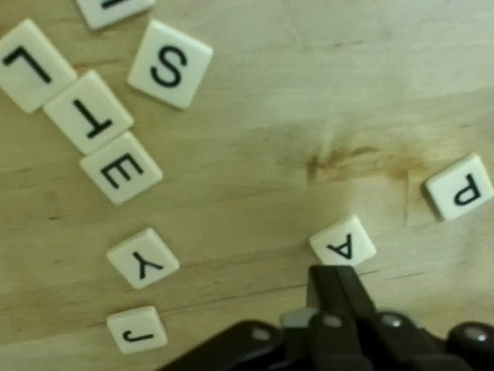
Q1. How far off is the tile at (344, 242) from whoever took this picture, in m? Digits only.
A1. 0.185

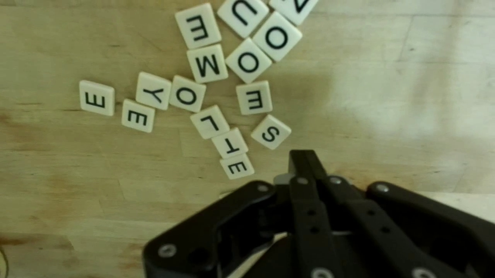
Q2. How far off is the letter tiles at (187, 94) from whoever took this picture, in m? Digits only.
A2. 0.164

